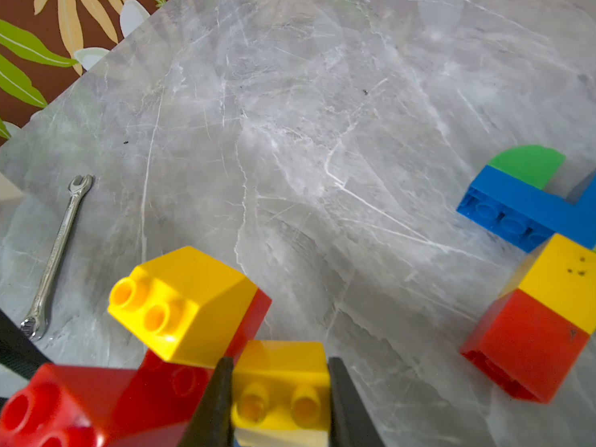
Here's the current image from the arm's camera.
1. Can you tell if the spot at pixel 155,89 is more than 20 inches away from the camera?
Nope
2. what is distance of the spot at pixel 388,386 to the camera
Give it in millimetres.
The spot at pixel 388,386 sits about 169 millimetres away.
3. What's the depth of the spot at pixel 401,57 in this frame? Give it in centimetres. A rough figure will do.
The camera is 29 centimetres from the spot at pixel 401,57.
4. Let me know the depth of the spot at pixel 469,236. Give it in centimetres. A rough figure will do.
20 centimetres from the camera.
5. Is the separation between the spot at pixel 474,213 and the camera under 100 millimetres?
Nope
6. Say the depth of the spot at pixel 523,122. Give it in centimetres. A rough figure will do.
I'd say 23 centimetres.
